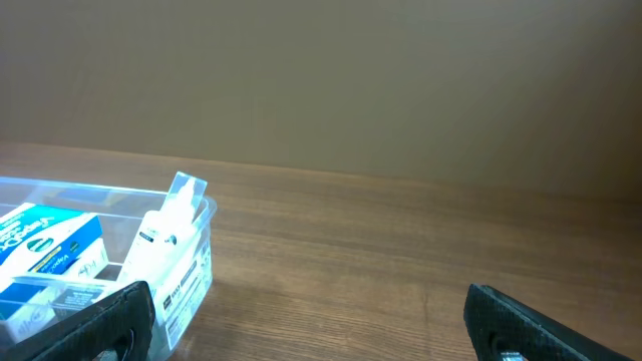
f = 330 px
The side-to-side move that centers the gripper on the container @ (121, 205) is 8.0 inches left.
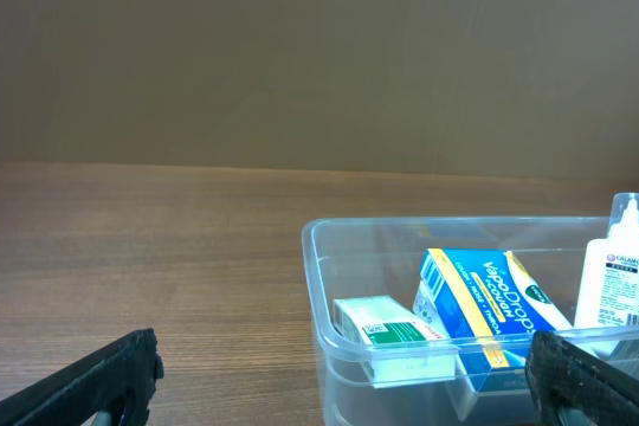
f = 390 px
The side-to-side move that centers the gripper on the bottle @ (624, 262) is 8.9 inches right.
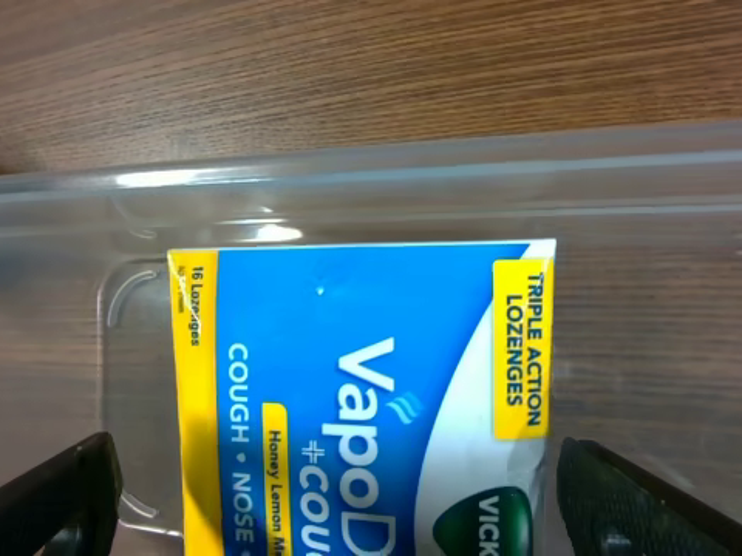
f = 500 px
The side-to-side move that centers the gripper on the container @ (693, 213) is 4.1 inches right.
